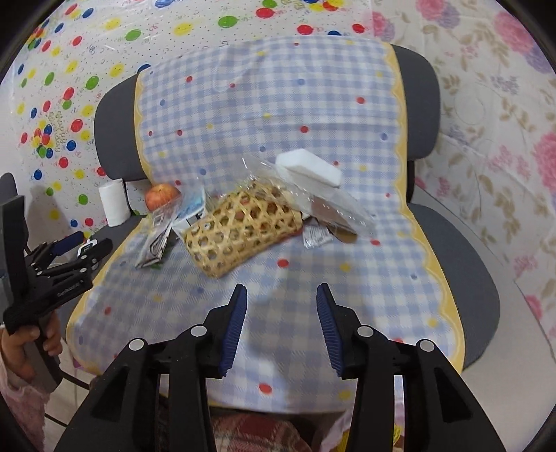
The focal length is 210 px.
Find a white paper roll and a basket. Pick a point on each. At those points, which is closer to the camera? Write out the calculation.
White paper roll: at (113, 192), depth: about 37.9 cm
Basket: at (252, 218), depth: about 24.1 cm
Depths: 24.1 < 37.9
Answer: basket
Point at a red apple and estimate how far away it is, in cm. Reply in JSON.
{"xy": [161, 193], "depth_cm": 40.6}
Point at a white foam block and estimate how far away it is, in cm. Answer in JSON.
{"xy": [304, 162], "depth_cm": 31.0}
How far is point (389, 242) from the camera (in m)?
0.308
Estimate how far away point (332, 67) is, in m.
0.303
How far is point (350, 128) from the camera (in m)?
0.353
